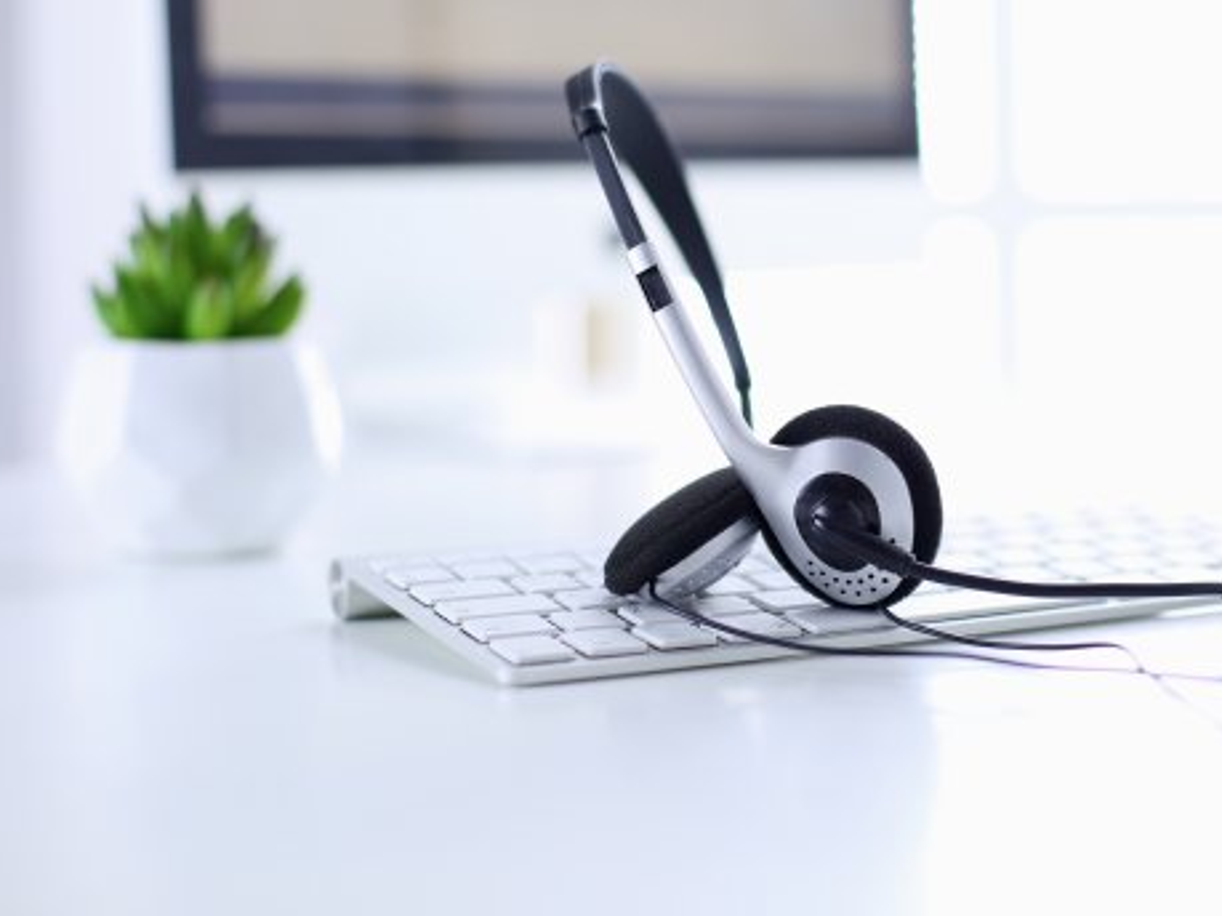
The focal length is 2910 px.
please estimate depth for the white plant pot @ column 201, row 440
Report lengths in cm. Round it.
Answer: about 85 centimeters
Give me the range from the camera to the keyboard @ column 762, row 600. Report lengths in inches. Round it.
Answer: about 28 inches
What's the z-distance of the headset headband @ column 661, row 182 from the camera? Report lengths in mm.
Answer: about 811 millimeters
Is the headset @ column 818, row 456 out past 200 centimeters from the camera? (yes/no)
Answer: no
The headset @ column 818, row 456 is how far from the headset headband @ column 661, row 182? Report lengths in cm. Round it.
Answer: about 15 centimeters
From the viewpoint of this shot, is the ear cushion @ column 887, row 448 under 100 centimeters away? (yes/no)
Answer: yes
